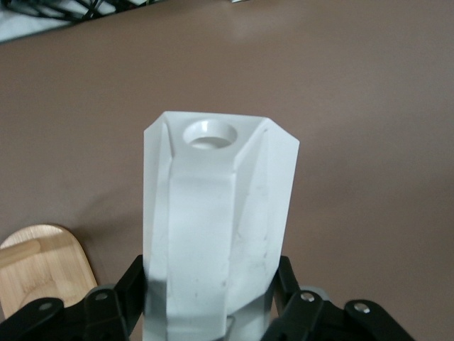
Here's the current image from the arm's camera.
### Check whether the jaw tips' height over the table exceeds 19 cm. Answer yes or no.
yes

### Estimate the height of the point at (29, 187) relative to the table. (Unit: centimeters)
0 cm

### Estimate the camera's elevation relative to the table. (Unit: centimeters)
48 cm

